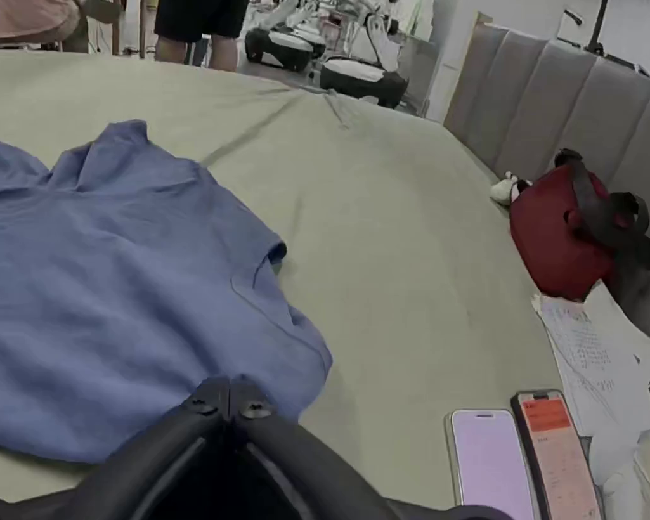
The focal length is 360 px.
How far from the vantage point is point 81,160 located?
0.348 metres

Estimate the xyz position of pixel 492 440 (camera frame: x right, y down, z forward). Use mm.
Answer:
(147, 150, 267)

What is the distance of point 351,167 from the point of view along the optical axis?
0.582m

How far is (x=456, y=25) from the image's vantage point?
96.65 inches

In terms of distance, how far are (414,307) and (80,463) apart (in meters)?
0.316

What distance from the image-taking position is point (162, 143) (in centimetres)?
45.8

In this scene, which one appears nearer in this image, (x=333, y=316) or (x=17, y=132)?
(x=333, y=316)

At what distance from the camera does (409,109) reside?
10.350 feet

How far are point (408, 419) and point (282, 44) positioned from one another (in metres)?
3.701

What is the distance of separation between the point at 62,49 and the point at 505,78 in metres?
1.739

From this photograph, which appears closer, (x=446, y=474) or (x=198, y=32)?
(x=446, y=474)

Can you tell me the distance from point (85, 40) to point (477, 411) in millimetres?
2075

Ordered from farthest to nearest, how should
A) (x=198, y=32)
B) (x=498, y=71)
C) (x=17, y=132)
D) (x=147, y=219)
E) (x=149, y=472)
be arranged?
(x=198, y=32) > (x=498, y=71) > (x=17, y=132) > (x=147, y=219) > (x=149, y=472)

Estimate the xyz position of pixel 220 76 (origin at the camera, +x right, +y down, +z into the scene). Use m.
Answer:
(-0.258, -0.481, 0.833)

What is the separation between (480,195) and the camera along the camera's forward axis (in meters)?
0.672

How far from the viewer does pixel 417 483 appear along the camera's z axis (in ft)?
0.746

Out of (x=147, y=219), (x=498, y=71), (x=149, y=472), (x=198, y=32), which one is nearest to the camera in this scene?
(x=149, y=472)

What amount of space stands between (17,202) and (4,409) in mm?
228

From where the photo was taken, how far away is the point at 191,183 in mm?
377

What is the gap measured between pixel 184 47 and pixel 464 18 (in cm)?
236.4

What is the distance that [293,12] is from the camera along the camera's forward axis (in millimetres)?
3185

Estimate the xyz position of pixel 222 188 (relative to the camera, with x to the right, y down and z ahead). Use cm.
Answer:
(-11.6, -8.2, 39.3)
